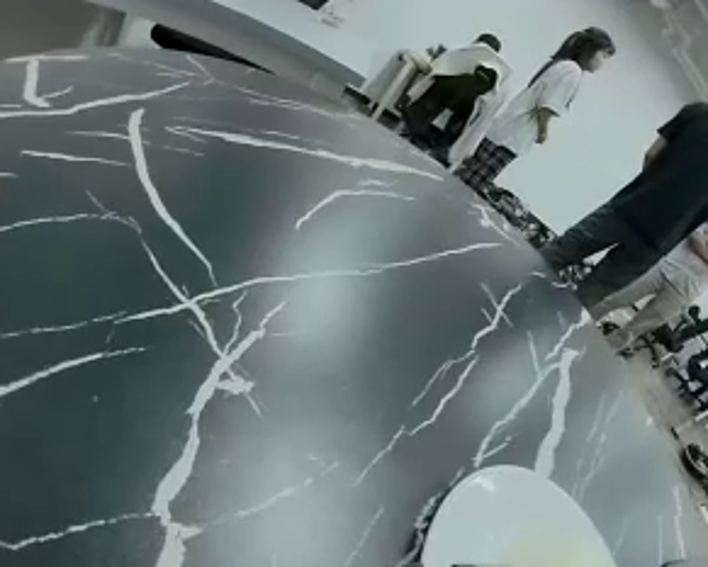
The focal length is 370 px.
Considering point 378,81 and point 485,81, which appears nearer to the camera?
point 485,81

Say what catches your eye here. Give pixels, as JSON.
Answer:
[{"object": "plate", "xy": [517, 526]}]

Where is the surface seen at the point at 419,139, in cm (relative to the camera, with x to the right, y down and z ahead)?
(49.2, -117.5, 302.5)

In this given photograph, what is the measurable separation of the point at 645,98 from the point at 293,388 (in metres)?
5.290

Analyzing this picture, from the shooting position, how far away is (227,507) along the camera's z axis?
109 millimetres

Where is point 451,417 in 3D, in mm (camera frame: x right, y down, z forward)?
(53, 74, 191)

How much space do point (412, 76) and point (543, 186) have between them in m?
2.188

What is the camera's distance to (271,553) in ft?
0.332

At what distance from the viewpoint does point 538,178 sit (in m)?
4.242

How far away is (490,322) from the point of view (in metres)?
0.301

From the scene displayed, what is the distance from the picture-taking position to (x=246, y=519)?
108 mm

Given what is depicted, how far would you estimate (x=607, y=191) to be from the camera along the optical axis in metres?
4.148

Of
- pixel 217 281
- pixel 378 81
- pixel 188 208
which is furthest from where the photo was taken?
pixel 378 81

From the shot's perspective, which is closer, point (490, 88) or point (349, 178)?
point (349, 178)

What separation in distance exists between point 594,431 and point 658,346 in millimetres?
5284

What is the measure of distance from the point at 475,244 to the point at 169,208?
12.79 inches

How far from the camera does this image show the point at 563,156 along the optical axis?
13.320ft

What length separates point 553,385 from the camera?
0.928 ft
